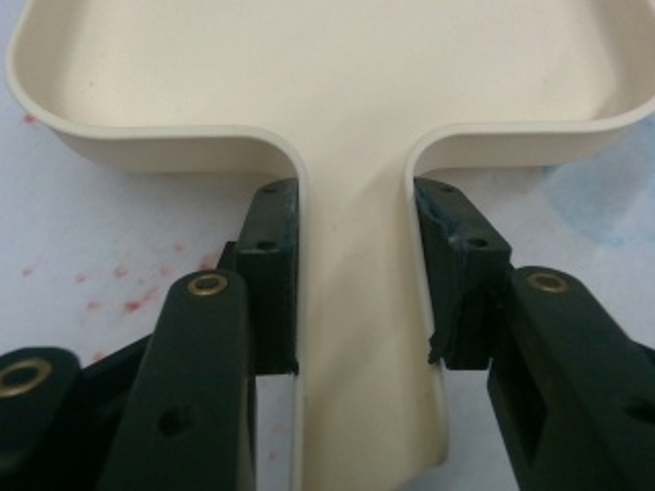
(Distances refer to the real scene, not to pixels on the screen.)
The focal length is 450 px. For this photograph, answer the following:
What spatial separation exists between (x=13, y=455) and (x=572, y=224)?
0.141m

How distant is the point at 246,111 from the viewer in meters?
0.116

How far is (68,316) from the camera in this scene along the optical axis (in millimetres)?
133

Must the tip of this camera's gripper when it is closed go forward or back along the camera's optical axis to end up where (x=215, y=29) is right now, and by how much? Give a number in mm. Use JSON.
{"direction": "forward", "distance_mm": 19}

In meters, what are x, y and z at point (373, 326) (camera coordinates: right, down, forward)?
(0.010, 0.018, 0.099)

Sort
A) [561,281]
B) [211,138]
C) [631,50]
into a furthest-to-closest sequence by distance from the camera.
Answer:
1. [631,50]
2. [211,138]
3. [561,281]

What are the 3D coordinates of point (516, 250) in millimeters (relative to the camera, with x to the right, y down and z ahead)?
(57, 2, 132)

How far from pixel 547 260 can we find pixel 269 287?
95 mm

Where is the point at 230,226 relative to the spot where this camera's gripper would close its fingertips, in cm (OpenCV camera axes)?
(-3.6, -0.2, 3.1)

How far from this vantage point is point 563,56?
4.83 inches

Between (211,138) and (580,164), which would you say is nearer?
(211,138)

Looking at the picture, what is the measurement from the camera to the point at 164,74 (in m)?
0.120

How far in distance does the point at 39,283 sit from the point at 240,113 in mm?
83

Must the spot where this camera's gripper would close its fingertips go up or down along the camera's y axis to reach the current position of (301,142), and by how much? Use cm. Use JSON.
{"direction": "up", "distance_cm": 2.2}

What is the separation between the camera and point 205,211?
0.140 meters

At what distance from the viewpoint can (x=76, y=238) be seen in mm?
140

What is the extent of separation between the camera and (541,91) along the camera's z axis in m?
0.118

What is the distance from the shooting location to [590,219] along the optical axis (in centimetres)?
13.3

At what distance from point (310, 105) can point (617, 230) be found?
0.099m

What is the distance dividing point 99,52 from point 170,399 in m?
0.113

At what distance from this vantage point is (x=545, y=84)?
119mm

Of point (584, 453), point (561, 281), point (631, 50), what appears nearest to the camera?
point (584, 453)

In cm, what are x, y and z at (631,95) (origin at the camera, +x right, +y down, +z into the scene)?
(7.7, -3.8, 11.1)

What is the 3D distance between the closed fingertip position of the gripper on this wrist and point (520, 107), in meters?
0.056

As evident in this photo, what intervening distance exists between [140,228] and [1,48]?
8.9cm

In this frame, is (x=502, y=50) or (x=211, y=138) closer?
(x=211, y=138)

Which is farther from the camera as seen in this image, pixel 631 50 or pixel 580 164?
pixel 580 164
